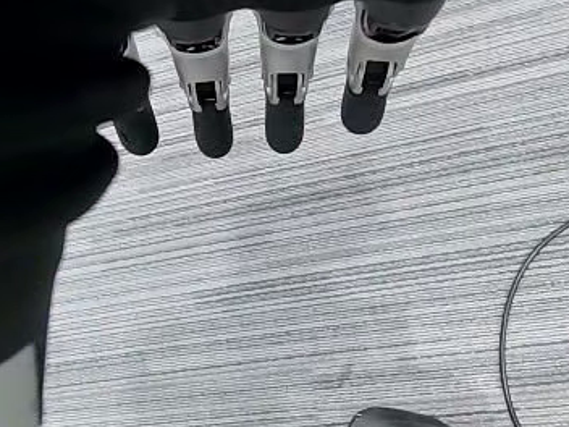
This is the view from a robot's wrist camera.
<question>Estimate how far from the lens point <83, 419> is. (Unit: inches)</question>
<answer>26.6</answer>
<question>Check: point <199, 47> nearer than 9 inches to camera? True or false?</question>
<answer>true</answer>
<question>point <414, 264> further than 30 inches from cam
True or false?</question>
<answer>false</answer>
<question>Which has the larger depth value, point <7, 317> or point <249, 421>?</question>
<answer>point <249, 421></answer>
